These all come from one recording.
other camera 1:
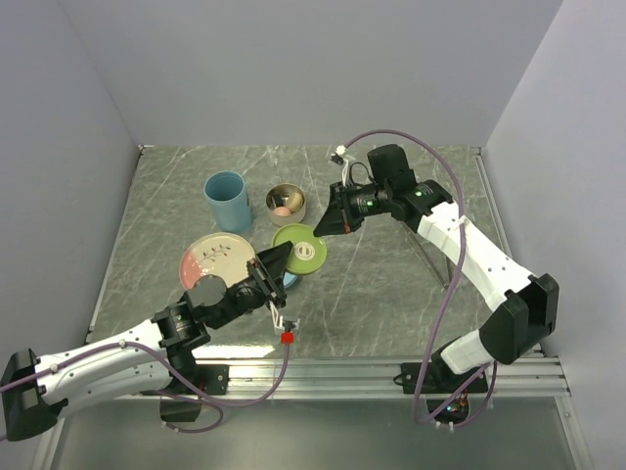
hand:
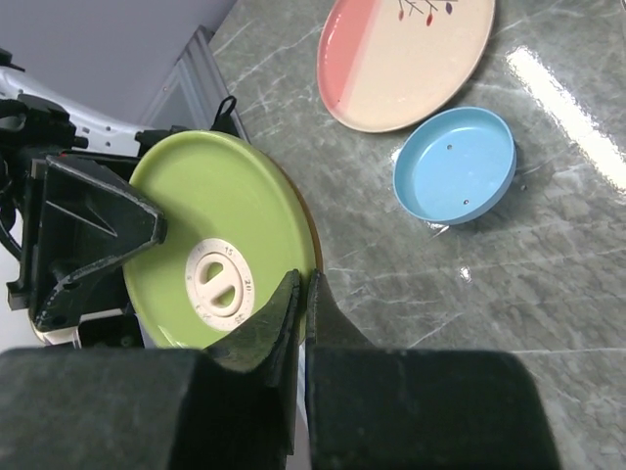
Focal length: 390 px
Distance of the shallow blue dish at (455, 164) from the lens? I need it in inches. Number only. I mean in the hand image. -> 14.4
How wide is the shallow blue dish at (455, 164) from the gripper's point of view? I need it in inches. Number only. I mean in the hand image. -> 4.4
